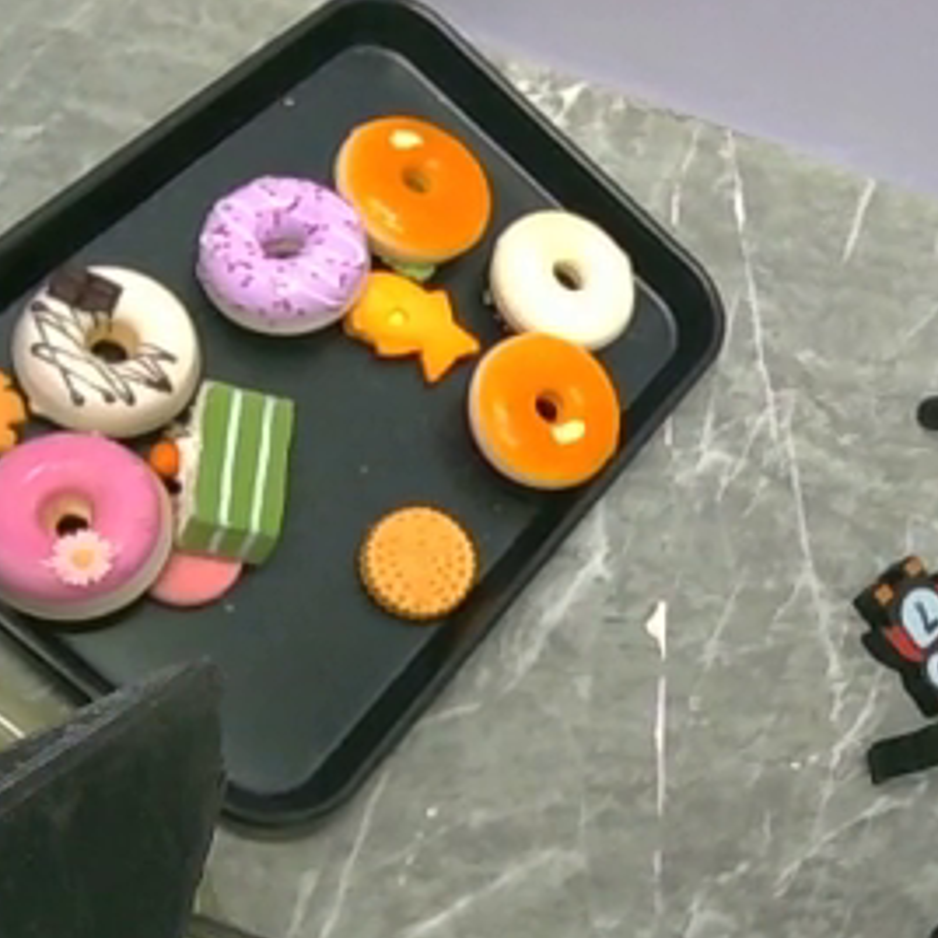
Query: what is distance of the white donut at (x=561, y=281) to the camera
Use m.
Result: 0.638 m
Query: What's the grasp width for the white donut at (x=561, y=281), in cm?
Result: 6.7 cm
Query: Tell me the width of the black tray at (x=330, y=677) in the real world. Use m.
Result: 0.241 m
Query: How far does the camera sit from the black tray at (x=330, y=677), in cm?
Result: 54.8 cm
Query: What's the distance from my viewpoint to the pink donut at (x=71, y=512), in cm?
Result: 49.4 cm
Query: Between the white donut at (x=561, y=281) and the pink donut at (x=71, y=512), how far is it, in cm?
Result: 24.6 cm
